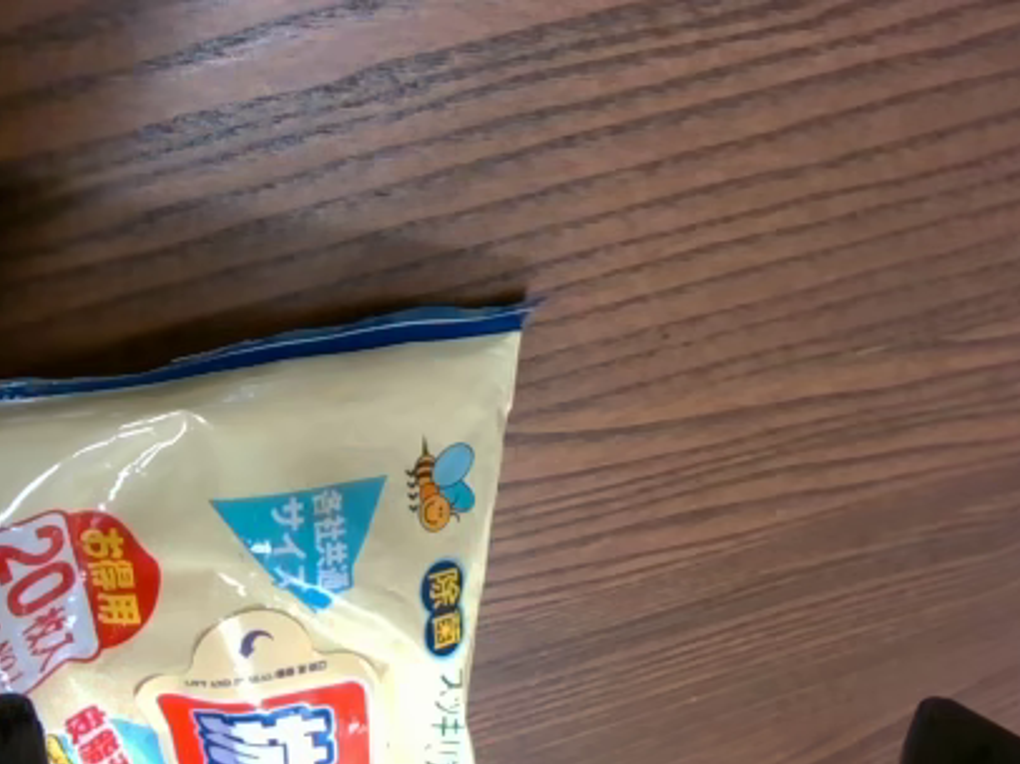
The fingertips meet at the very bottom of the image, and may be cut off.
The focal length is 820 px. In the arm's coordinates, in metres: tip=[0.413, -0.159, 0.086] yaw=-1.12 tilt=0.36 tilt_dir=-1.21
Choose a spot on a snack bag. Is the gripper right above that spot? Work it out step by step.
Snack bag: at (229, 629)
Spot straight below the gripper: (329, 484)
Offset right in the image ≈ -0.021 m
Offset up in the image ≈ -0.027 m
Image right, in the arm's axes = (cos(yaw), sin(yaw)) = (cos(-1.12), sin(-1.12)) = (0.436, -0.900)
Image up, in the arm's axes = (-sin(yaw), cos(yaw)) = (0.900, 0.436)
Move = offset right * image right + offset up * image up = -0.021 * (0.436, -0.900) + (-0.027) * (0.900, 0.436) = (-0.033, 0.007) m
Goal = tip + move = (0.413, -0.159) + (-0.033, 0.007) = (0.380, -0.152) m
Length of the move = sqrt((-0.033)^2 + 0.007^2) = 0.034 m
Lined up (within 0.02 m)? 0.034 >= 0.02, so no
